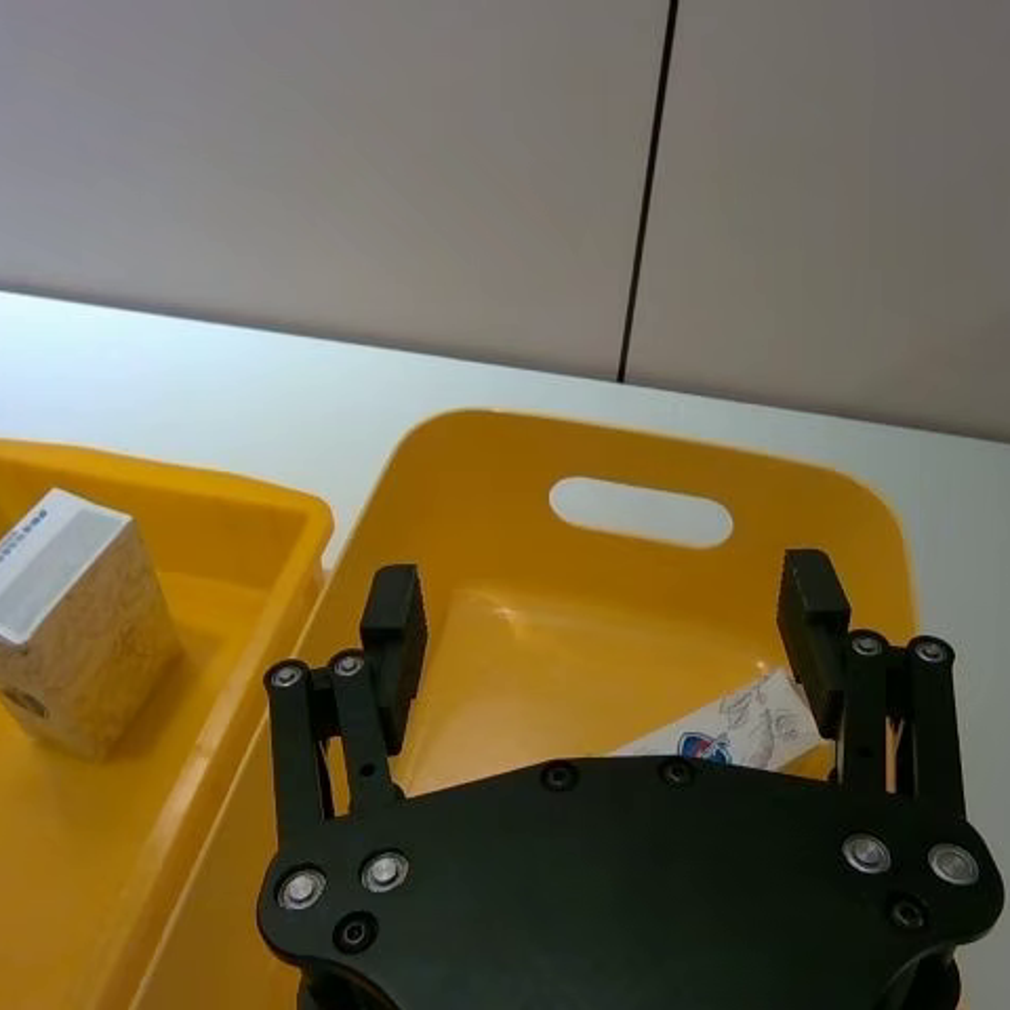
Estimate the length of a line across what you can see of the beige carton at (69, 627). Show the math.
Real span ≈ 7.4 cm
Edge pixels: (0, 697), (146, 551)
Span in the image = √((146 − 0)² + (697 − 551)²) = 206 px
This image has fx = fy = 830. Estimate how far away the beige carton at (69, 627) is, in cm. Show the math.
Depth = focal length × real span ÷ span in the image = 830 × 7.4 ÷ 206 = 29.8 cm
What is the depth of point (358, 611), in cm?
31.1
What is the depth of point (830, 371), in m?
0.495
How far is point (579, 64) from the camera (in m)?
0.396
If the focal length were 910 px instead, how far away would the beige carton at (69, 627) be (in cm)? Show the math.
Depth = focal length × real span ÷ span in the image = 910 × 7.4 ÷ 206 = 32.7 cm
